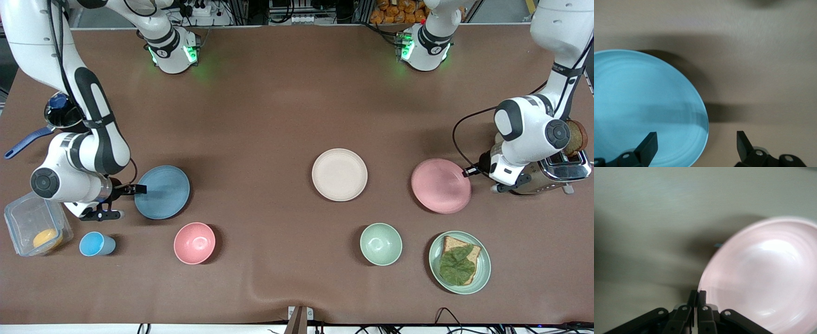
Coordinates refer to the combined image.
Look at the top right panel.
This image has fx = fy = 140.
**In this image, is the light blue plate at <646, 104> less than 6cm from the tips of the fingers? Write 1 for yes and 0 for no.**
0

